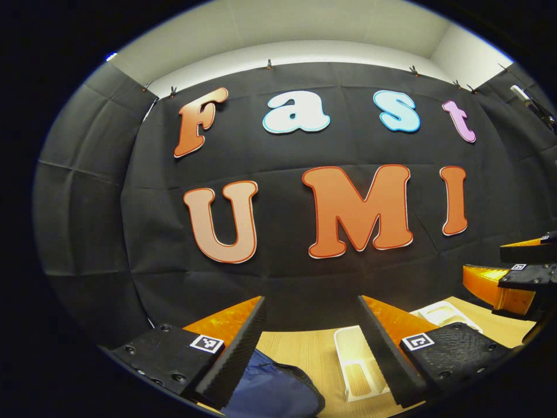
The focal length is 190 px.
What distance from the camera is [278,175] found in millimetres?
600

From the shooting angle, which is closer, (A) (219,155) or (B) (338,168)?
(B) (338,168)

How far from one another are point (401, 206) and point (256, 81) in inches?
32.86

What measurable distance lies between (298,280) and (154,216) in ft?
2.17

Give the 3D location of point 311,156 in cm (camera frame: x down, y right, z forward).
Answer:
(-19.6, 10.3, 57.7)

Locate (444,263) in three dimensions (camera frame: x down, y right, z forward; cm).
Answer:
(24.6, 63.4, 47.5)

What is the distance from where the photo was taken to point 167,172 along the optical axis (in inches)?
28.14

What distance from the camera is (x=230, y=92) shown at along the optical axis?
667 mm

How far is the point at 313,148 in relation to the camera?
1.891 feet

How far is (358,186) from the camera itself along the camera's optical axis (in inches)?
21.35

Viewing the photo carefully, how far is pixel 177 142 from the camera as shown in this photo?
28.00 inches

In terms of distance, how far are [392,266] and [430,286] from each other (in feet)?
0.81

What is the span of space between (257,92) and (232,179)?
1.438 feet

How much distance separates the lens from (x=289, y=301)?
0.61 meters

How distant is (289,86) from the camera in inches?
24.03

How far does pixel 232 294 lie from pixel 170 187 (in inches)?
22.36

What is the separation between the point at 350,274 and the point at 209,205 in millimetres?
580

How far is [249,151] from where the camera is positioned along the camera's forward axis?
0.63 metres

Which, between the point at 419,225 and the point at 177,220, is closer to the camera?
the point at 419,225

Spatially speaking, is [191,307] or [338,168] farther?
[191,307]

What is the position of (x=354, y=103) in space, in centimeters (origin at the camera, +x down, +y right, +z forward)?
(-46.1, 26.9, 55.6)
